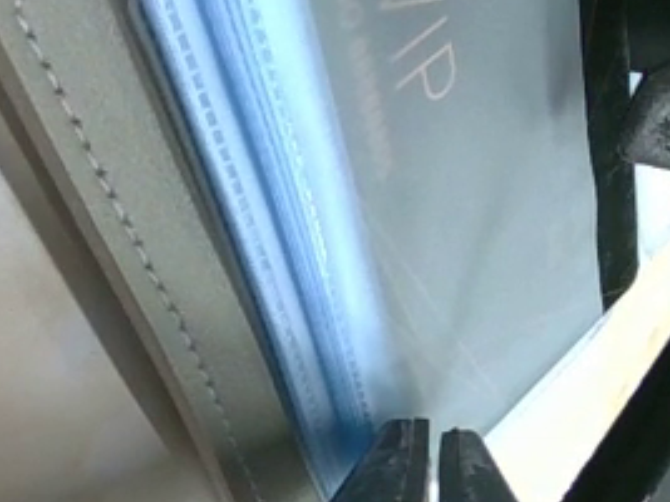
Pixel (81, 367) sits 11.7 centimeters from the camera.
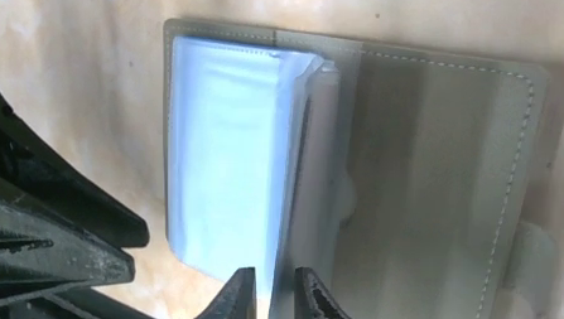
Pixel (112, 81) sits 28.1 centimeters from the camera.
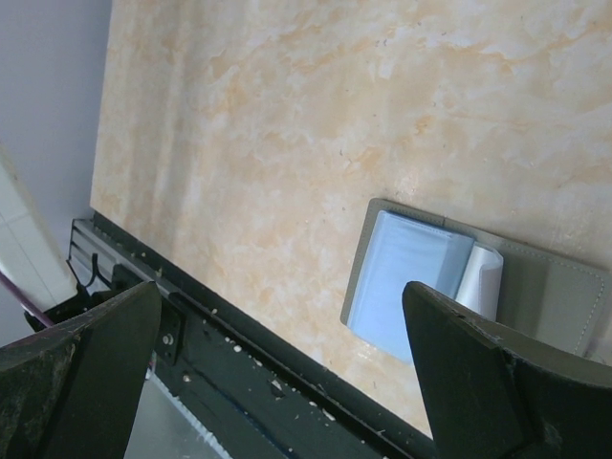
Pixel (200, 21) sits 47.6 centimeters from the camera.
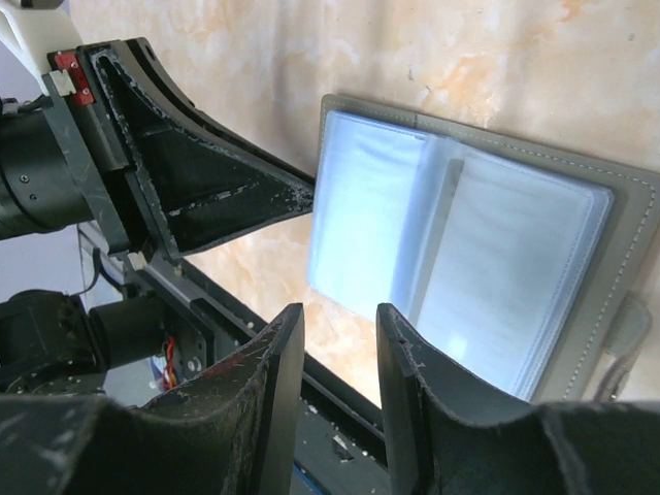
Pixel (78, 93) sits 18.6 centimeters from the camera.
